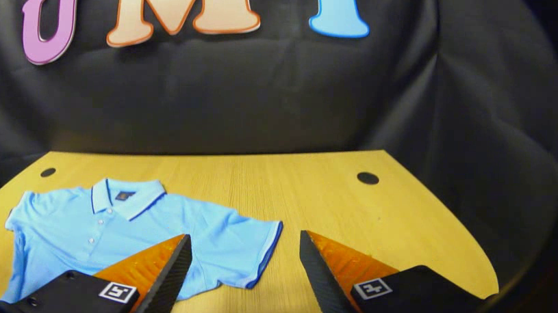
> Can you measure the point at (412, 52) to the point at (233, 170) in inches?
25.8 inches
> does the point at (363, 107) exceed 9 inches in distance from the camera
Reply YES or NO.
YES
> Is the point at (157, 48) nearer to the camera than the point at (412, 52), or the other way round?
The point at (157, 48)
